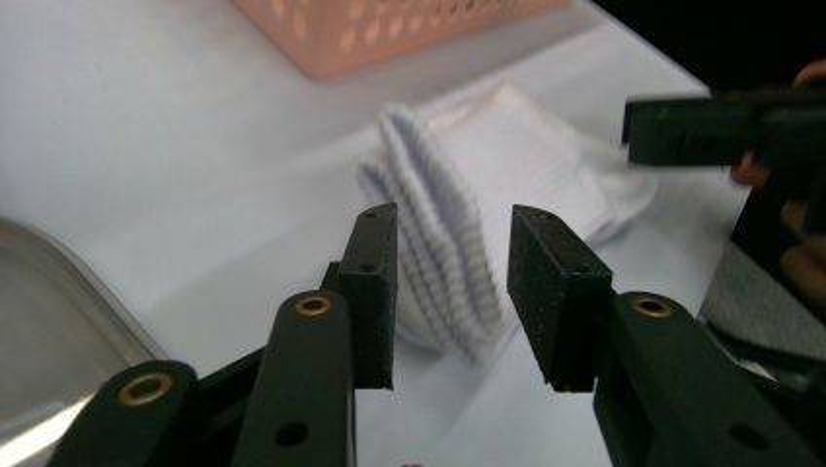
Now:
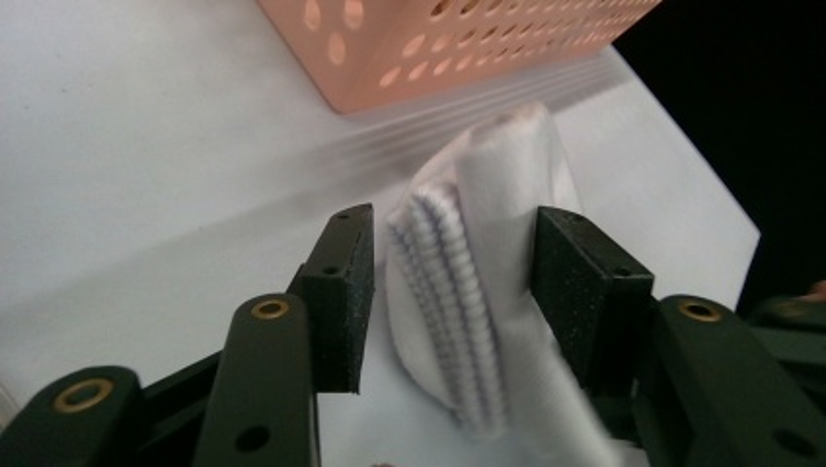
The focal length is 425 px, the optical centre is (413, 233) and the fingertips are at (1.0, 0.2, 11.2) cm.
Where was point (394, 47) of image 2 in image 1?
[340, 11]
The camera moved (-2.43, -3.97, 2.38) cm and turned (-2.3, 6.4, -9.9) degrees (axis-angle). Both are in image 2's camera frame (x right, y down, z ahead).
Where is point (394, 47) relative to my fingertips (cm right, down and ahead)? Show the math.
Match in image 1: (340, 11)
Lens distortion: small
With the camera's turn undone = (340, 11) rotated by (2.3, -6.4, 9.9) degrees = (331, -30)
Parallax in y = -30 − 47 = -77 px
Pixels from centre = -30 − 233 = -263 px
Depth = (focal length × move down − pixels from centre × move ahead) ÷ parallax = (425 × (-3.97) − (-263) × 2.38) ÷ (-77) = (-1687.25 − (-625.94)) ÷ (-77) = -1061.31 ÷ (-77) = 13.8 cm
Right of the camera = (x − centre x) × depth ÷ focal length = (394 − 413) × 13.8 ÷ 425 = -0.6 cm
Down from the camera = (y − centre y) × depth ÷ focal length = (47 − 233) × 13.8 ÷ 425 = -6.0 cm
Offset = (right, down, depth) − fingertips = (-0.6, -6.0, 13.8) − (1.0, 0.2, 11.2) = (-1.6, -6.2, 2.6) cm
Between the fingers? no
